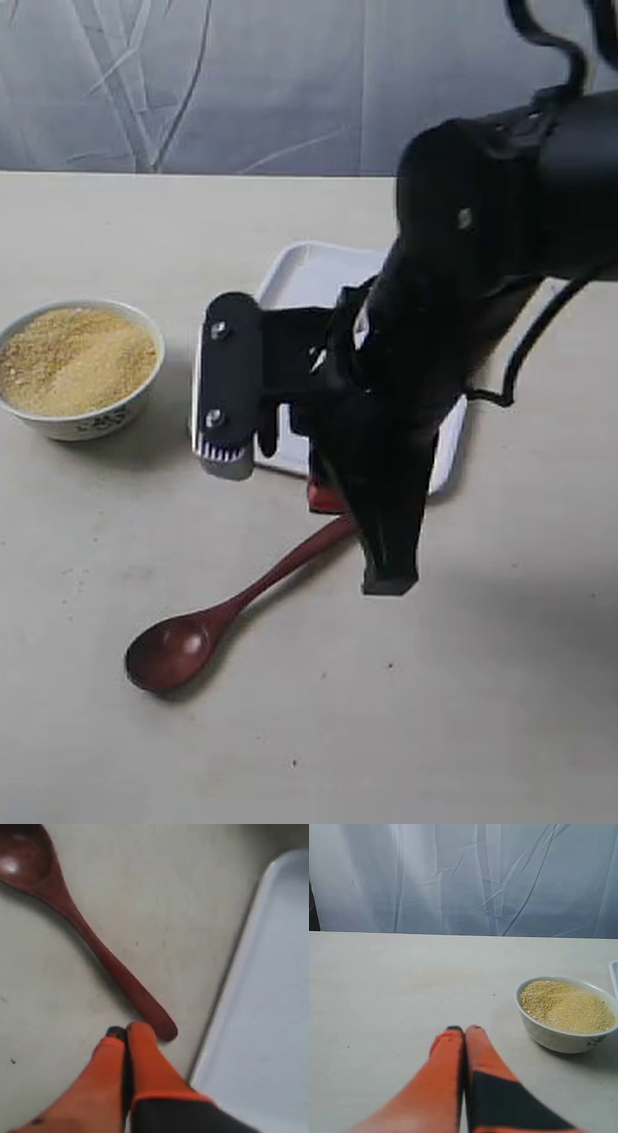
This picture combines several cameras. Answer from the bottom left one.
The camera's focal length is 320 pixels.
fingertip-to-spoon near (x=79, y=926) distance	0.093 metres
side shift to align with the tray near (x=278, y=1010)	0.107 metres to the right
